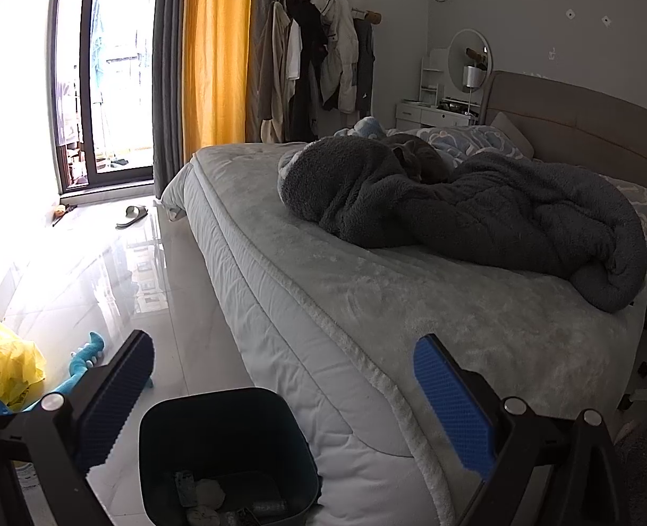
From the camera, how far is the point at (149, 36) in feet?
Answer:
The camera's distance to the point at (149, 36) comes out to 5.2 feet.
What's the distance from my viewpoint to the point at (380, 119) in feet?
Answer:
The point at (380, 119) sits 8.3 feet from the camera.
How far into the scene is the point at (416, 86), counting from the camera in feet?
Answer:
From the viewpoint of this photo, the point at (416, 86) is 8.3 feet away.
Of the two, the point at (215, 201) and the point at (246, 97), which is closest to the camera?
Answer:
Measured from the camera, the closer of the point at (215, 201) and the point at (246, 97) is the point at (215, 201).
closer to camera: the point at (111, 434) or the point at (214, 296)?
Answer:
Weighing the point at (111, 434) against the point at (214, 296) for camera distance, the nearer is the point at (111, 434).
